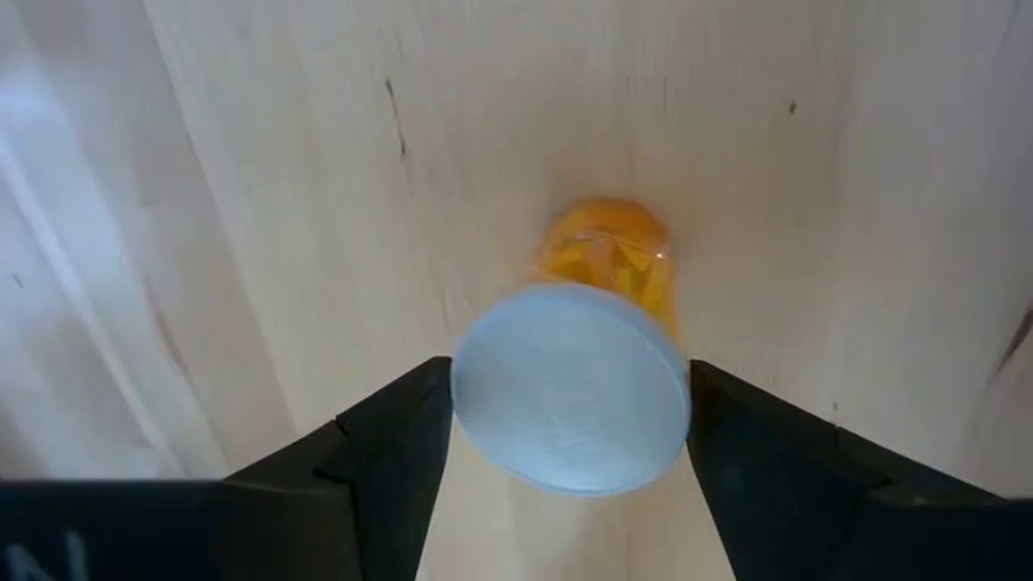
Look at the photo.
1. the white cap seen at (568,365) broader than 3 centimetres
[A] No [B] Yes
B
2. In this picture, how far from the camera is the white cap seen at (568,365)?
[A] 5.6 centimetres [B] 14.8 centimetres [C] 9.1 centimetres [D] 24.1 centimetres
C
